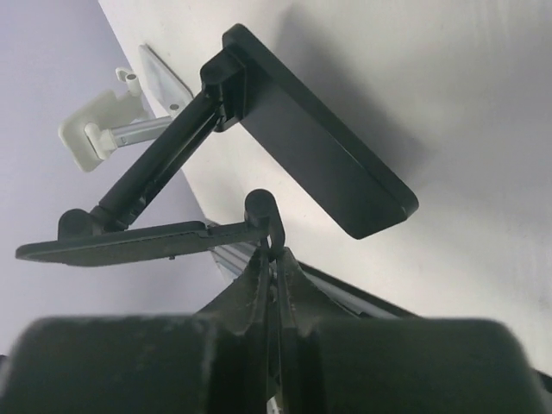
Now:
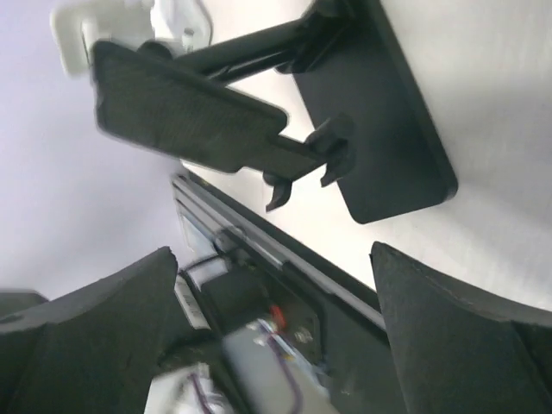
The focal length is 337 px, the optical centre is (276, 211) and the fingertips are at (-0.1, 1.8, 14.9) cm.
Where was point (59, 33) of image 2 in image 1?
[68, 141]
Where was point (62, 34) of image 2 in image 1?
[70, 142]
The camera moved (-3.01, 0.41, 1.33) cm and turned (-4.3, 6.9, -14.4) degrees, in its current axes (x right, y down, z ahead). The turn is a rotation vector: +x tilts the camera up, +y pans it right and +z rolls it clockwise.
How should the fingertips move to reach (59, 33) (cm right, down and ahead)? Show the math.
Match in image 1: (68, 141)
Lens distortion: small
With the camera's turn undone = (68, 141) rotated by (4.3, -6.9, 14.4) degrees = (32, 46)
Shift in x = 32 - 59 = -27 px
Pixels from centre = 32 - 276 = -244 px
Depth = (focal length × move right - pixels from centre × move ahead) / shift = (337 × (-3.01) - (-244) × 1.33) / (-27) = (-1014.37 - (-324.52)) / (-27) = -689.85 / (-27) = 25.6 cm
Right of the camera ≈ -16.7 cm
Down from the camera ≈ -13.7 cm
Offset = (right, down, depth) - fingertips = (-16.7, -13.7, 25.6) - (-0.1, 1.8, 14.9) = (-16.6, -15.5, 10.7) cm
Is that point where the fingertips would close? no
